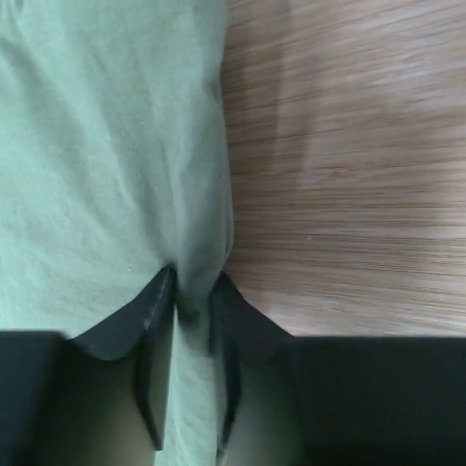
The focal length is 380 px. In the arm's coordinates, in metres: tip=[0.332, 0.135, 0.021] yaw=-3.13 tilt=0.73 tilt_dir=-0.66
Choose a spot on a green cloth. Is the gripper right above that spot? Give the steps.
Green cloth: pixel (54, 126)
Spot straight below the gripper: (202, 269)
Error right in the picture ≈ -0.070 m
Error up in the picture ≈ 0.051 m
Picture right, in the arm's axes = (cos(yaw), sin(yaw)) = (cos(-3.13), sin(-3.13)) = (-1.000, -0.012)
Picture up, in the arm's axes = (-sin(yaw), cos(yaw)) = (0.012, -1.000)
Move = error right × picture right + error up × picture up = -0.070 × (-1.000, -0.012) + 0.051 × (0.012, -1.000) = (0.071, -0.050) m
New position = tip + move = (0.332, 0.135) + (0.071, -0.050) = (0.403, 0.085) m
Length of the move = √(0.071² + (-0.050)²) = 0.087 m
Lined up (within 0.02 m)? 0.087 ≥ 0.02, so no
